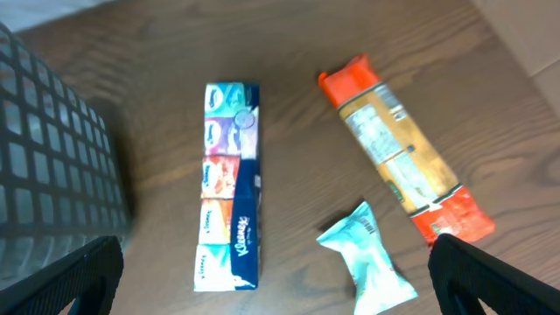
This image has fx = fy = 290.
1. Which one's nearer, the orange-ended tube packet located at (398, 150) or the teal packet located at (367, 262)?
teal packet
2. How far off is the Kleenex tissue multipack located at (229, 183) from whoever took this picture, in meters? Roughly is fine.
0.35
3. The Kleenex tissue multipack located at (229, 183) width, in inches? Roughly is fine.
3
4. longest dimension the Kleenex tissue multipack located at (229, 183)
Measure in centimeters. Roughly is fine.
26
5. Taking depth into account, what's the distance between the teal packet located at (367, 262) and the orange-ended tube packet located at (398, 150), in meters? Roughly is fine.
0.16
